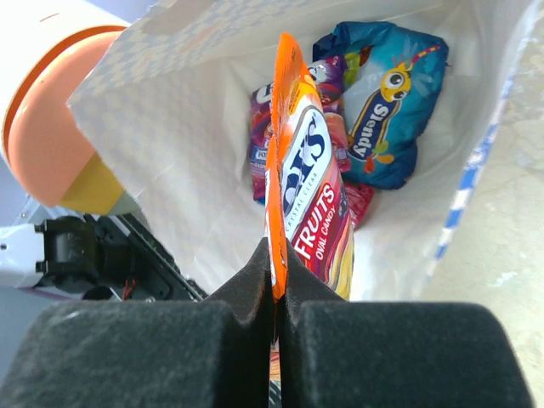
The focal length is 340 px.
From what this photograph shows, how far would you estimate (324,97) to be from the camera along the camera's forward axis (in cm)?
37.2

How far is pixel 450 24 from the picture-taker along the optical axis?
13.35 inches

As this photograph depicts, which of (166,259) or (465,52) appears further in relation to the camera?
(166,259)

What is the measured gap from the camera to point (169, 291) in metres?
0.48

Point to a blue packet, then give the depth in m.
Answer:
(390, 97), 0.355 m

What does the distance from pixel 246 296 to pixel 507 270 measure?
14.54 inches

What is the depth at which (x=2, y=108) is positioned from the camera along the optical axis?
0.31 meters

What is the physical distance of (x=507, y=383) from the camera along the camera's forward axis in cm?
2.9

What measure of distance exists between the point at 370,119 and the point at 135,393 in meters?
0.37

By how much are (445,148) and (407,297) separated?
0.594ft

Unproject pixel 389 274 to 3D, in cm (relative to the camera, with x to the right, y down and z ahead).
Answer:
(13.0, 7.7, 38.6)

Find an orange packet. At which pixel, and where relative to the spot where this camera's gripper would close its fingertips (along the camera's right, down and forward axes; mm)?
[307,192], offset (15, -23, 2)

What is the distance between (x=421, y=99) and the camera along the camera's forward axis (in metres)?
0.35

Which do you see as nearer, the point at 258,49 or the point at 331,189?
the point at 331,189

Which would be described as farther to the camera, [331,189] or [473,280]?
[473,280]

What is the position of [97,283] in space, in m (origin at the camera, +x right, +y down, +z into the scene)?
(-0.247, 0.102, 0.453)

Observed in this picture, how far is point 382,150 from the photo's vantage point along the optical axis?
1.220 ft

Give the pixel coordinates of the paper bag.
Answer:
[184, 127]

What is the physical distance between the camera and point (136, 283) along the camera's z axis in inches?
19.87

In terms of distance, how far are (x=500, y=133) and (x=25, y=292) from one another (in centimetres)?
78.7
